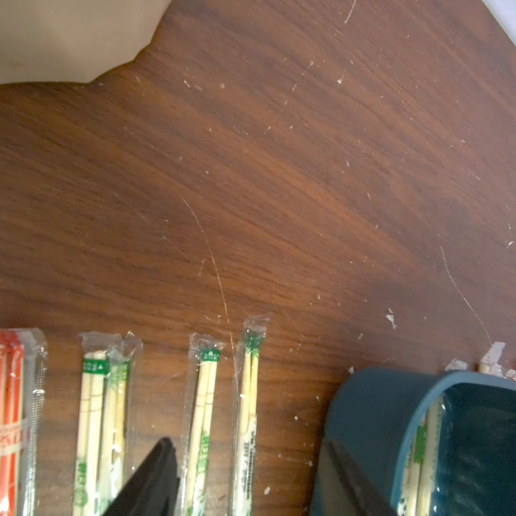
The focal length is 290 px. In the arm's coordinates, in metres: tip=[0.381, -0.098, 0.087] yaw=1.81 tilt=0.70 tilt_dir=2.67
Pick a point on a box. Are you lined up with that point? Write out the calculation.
Box: pixel (370, 411)
Spot straight below the gripper: (185, 385)
Offset right in the image ≈ 0.091 m
Offset up in the image ≈ -0.015 m
Image right, in the arm's axes = (cos(yaw), sin(yaw)) = (cos(1.81), sin(1.81)) = (-0.237, 0.972)
Image up, in the arm's axes = (-sin(yaw), cos(yaw)) = (-0.972, -0.237)
Move = offset right * image right + offset up * image up = 0.091 * (-0.237, 0.972) + (-0.015) * (-0.972, -0.237) = (-0.007, 0.092) m
New position = tip + move = (0.381, -0.098) + (-0.007, 0.092) = (0.374, -0.006) m
Distance to move = sqrt((-0.007)^2 + 0.092^2) = 0.092 m
Lined up (within 0.02 m)? 0.092 >= 0.02, so no
